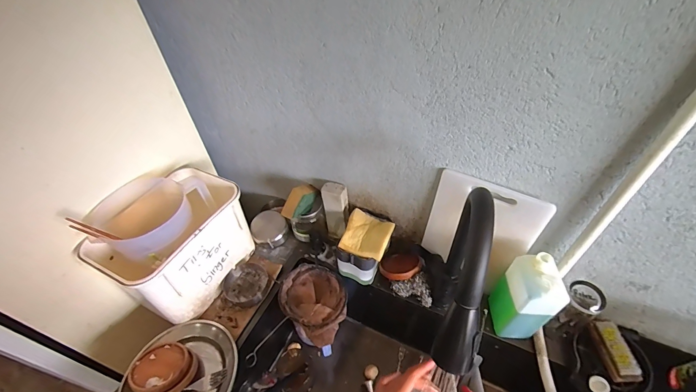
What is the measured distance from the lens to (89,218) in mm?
611

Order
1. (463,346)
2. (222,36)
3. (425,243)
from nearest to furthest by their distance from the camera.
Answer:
(463,346)
(222,36)
(425,243)

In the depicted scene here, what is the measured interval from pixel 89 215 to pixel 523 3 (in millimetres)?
786

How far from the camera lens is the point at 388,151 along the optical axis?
0.624 metres

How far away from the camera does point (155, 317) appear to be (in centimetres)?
79.8

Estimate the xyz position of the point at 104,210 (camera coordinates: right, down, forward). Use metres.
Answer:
(-0.481, 0.030, 0.631)

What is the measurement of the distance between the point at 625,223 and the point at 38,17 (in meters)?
0.866

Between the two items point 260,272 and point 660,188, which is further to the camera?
point 260,272

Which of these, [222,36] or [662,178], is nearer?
[662,178]

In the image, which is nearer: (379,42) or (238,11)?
(379,42)

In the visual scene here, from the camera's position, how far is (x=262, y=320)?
832mm

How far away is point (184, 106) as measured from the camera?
2.456ft

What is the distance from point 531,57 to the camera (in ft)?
1.369

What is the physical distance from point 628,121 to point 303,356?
822 mm

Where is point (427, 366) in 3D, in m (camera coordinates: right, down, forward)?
(0.120, 0.258, 0.481)

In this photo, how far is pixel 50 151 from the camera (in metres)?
0.743

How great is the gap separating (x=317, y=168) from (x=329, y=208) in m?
0.102

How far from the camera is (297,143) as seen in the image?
745 millimetres

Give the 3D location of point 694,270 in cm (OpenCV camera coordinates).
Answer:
(56.7, 12.3, 52.3)

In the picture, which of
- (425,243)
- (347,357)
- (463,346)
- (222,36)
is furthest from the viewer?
(347,357)

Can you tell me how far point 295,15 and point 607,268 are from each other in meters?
0.720

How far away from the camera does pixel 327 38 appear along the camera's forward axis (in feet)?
1.721

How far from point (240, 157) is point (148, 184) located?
0.239 m
